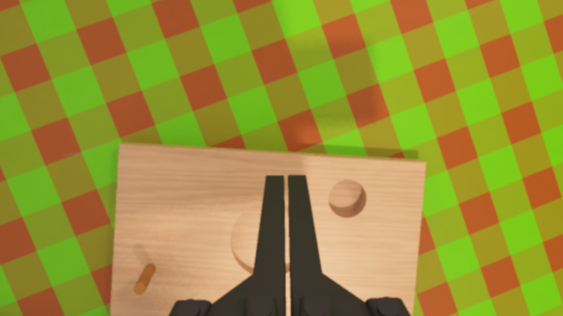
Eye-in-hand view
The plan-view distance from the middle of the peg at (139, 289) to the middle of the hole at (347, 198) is 3 inches.
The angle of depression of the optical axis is 80°.
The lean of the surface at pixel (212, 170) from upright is 90°.
